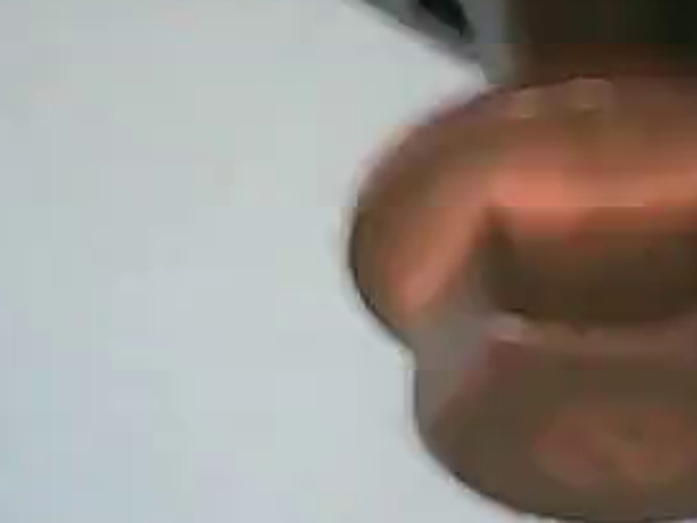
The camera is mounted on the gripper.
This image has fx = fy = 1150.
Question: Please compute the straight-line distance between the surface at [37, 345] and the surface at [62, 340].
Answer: About 0.7 centimeters.

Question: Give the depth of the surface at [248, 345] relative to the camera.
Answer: About 29.6 centimeters.

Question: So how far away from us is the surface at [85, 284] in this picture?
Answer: About 31.0 centimeters.

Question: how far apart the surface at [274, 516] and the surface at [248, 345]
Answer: About 4.4 centimeters.

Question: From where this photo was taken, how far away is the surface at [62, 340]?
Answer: About 30.9 centimeters.

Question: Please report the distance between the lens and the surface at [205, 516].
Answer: About 29.0 centimeters.

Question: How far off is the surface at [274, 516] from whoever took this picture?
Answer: About 28.6 centimeters.

